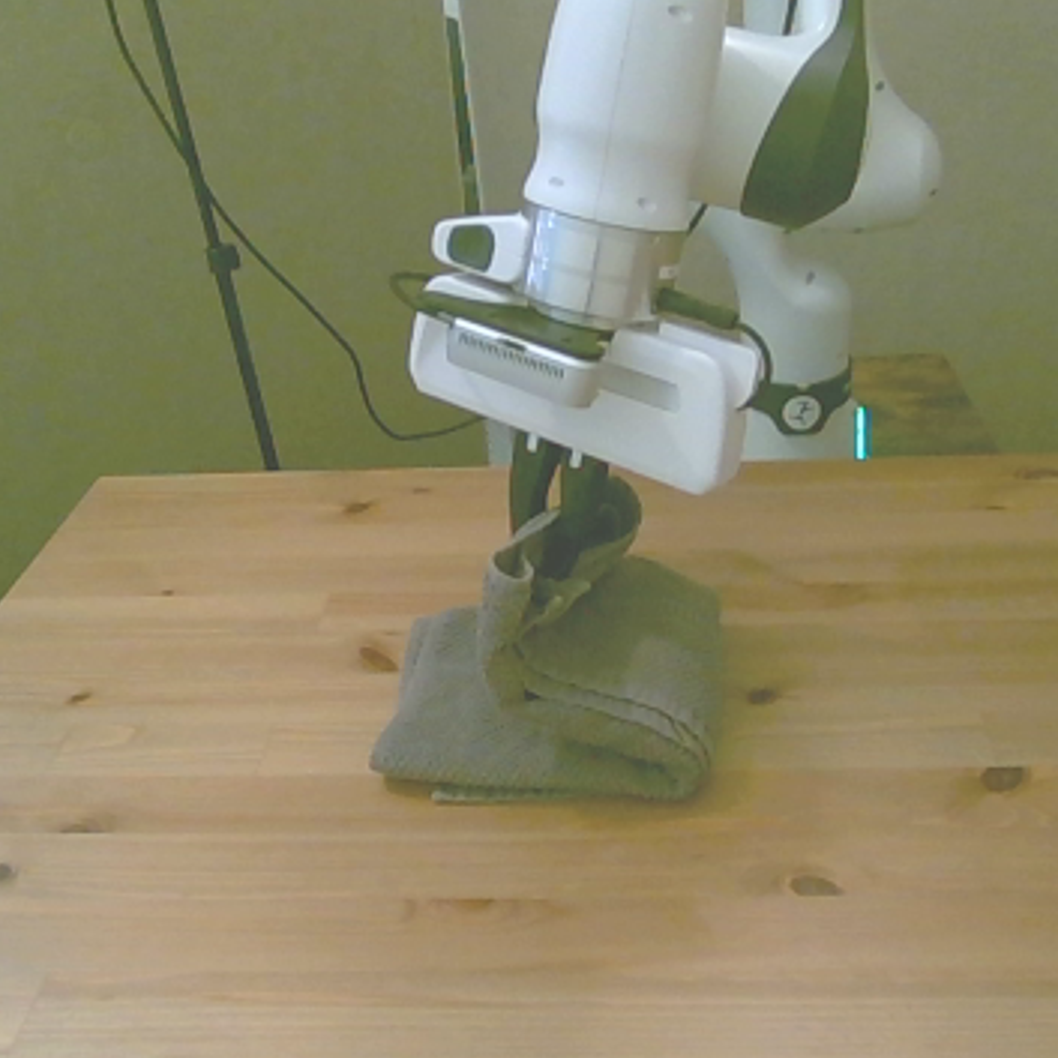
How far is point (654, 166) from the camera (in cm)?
56.7
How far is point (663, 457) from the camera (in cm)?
61.6
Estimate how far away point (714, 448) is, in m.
0.601
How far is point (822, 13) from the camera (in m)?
0.656
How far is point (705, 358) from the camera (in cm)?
59.0
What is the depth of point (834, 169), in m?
0.632
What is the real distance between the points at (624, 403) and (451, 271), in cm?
12.0
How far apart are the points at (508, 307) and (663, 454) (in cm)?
11.5
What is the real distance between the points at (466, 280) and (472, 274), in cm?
0.5
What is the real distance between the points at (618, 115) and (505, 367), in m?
0.154
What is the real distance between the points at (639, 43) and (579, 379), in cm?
16.9
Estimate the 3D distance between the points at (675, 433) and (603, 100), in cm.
16.5
